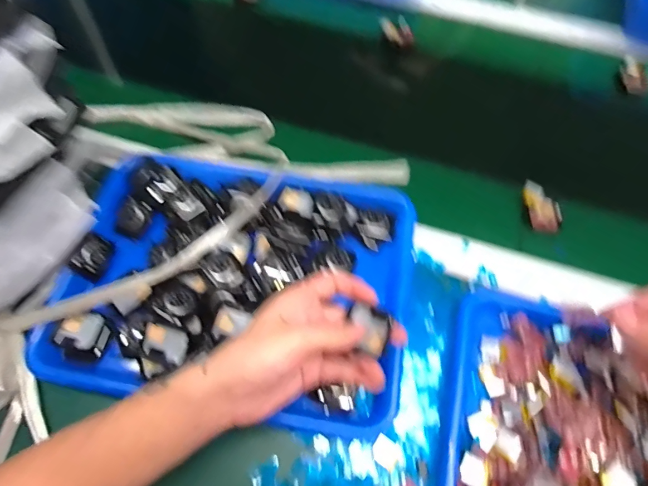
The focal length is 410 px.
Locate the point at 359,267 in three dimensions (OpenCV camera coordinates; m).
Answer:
(0.036, 0.026, 0.422)

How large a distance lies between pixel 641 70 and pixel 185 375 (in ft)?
2.237

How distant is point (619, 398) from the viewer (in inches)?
13.84

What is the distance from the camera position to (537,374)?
36.3 centimetres

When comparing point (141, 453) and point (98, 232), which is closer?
point (141, 453)

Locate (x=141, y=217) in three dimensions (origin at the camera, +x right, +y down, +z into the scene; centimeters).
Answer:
(-19.3, -2.7, 43.1)

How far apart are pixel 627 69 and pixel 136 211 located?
0.664 m

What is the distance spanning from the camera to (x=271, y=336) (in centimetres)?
27.8

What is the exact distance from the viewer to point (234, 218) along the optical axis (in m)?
0.404

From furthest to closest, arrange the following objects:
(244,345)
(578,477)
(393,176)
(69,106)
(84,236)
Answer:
1. (393,176)
2. (84,236)
3. (69,106)
4. (578,477)
5. (244,345)

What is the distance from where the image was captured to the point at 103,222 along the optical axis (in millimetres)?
417

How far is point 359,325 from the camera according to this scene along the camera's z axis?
32.0 centimetres

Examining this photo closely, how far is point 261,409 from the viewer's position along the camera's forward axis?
0.963 feet

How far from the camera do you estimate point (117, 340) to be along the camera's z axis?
383 mm

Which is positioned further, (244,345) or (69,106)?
(69,106)

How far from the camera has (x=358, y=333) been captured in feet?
1.042

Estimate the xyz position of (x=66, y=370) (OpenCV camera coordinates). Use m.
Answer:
(-0.236, 0.117, 0.375)

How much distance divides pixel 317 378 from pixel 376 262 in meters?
0.147

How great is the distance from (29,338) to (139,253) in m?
0.119

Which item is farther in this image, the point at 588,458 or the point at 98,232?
the point at 98,232

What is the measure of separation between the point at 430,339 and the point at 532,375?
0.092 meters

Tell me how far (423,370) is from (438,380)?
0.016 meters

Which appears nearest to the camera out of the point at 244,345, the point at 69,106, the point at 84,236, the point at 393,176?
the point at 244,345
